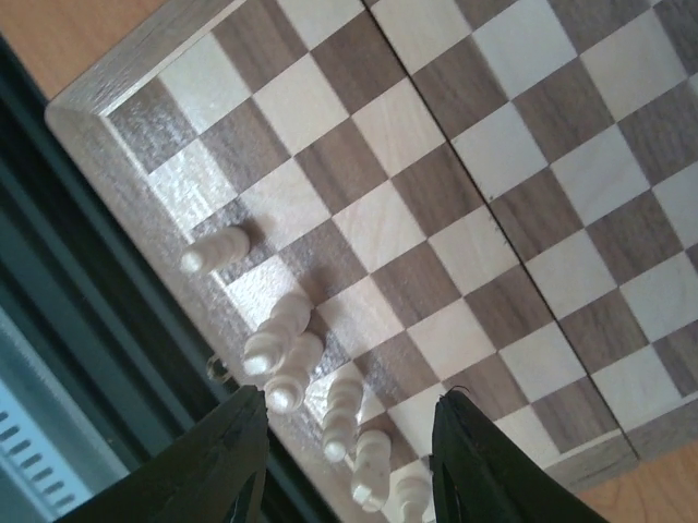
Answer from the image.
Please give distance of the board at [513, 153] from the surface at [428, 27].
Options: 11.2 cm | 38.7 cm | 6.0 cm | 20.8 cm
6.0 cm
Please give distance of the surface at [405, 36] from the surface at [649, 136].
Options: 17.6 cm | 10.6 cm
10.6 cm
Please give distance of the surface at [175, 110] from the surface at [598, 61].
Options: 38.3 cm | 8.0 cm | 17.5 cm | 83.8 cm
17.5 cm
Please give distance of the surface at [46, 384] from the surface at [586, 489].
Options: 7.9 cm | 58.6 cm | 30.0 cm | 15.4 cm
30.0 cm
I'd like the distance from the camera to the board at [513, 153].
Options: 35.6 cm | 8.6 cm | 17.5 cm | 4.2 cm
17.5 cm
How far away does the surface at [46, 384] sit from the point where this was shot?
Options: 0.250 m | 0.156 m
0.250 m
